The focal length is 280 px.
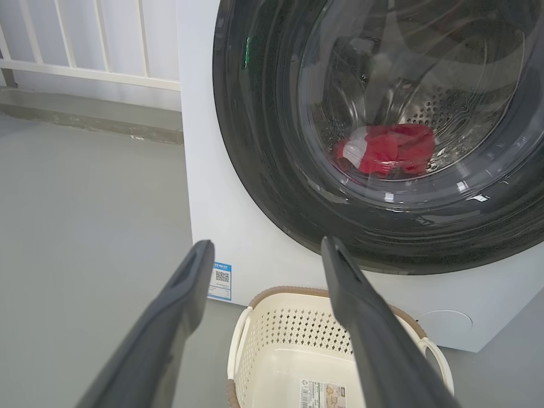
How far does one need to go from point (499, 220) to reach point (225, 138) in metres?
0.349

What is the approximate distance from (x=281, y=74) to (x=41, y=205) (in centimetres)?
82.6

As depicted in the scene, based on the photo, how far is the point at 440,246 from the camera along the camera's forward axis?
0.354m

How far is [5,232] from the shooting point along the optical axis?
0.672 metres

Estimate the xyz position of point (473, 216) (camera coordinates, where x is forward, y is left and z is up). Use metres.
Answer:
(0.340, -0.256, -0.017)

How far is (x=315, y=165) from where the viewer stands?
370 millimetres

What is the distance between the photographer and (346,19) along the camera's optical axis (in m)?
0.289

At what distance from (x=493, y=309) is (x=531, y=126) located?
1.012 feet

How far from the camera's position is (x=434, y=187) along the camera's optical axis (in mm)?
388

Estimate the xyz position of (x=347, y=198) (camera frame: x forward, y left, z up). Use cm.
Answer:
(37.7, -10.4, 0.8)

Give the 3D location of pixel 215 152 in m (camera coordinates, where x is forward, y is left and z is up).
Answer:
(0.379, 0.078, 0.071)

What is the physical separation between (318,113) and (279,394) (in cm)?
44.1

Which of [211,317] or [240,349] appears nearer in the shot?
[240,349]

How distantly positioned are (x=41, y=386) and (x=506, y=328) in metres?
0.894

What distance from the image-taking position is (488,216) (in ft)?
1.087

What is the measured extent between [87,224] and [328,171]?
0.675 m

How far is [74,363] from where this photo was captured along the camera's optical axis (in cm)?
45.3

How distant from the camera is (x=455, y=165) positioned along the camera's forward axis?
0.381 metres

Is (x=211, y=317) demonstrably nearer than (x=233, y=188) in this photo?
No

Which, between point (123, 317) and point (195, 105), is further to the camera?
point (123, 317)

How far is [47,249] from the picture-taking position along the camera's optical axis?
64.5 cm
